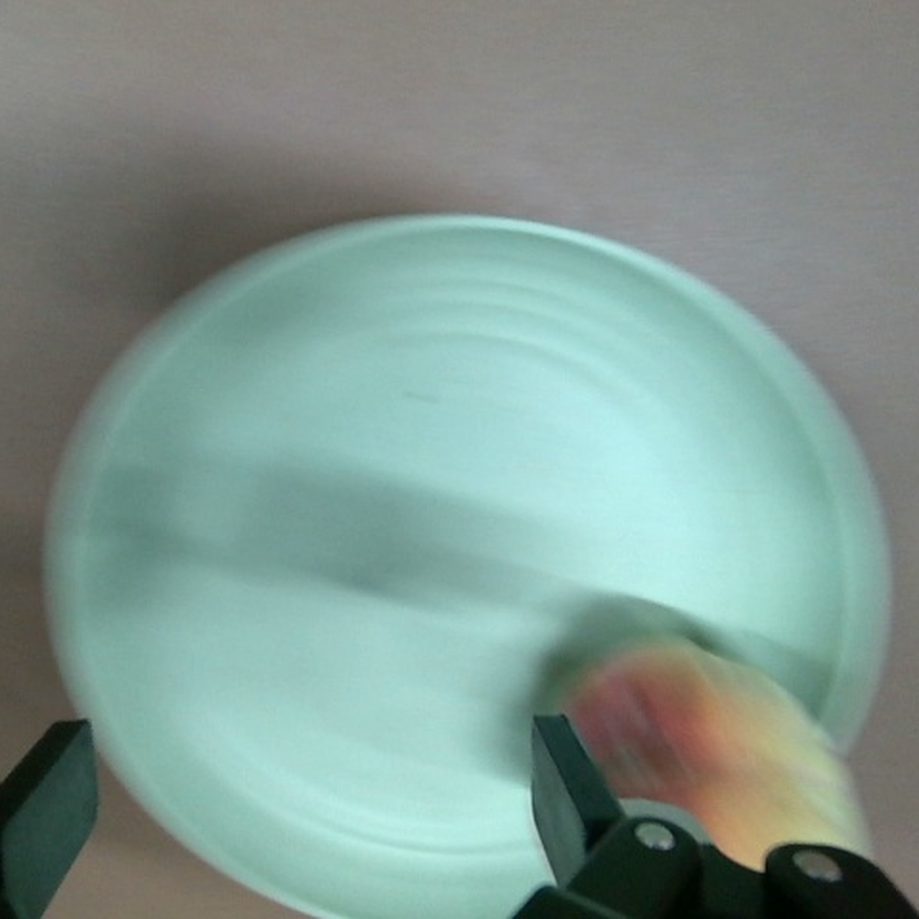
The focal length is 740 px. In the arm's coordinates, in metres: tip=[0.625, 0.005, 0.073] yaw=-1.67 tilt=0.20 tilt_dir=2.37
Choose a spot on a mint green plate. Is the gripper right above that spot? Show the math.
Mint green plate: pixel (420, 454)
Spot straight below the gripper: (351, 603)
Gap right in the picture ≈ 0.021 m
Gap up in the picture ≈ 0.046 m
Picture right, in the arm's axes = (cos(yaw), sin(yaw)) = (cos(-1.67), sin(-1.67)) = (-0.099, -0.995)
Picture up, in the arm's axes = (-sin(yaw), cos(yaw)) = (0.995, -0.099)
Move = gap right × picture right + gap up × picture up = 0.021 × (-0.099, -0.995) + 0.046 × (0.995, -0.099) = (0.044, -0.025) m
New position = tip + move = (0.625, 0.005) + (0.044, -0.025) = (0.669, -0.020) m
Length of the move = √(0.044² + (-0.025)²) = 0.051 m
Lined up (within 0.02 m)? 0.051 ≥ 0.02, so no
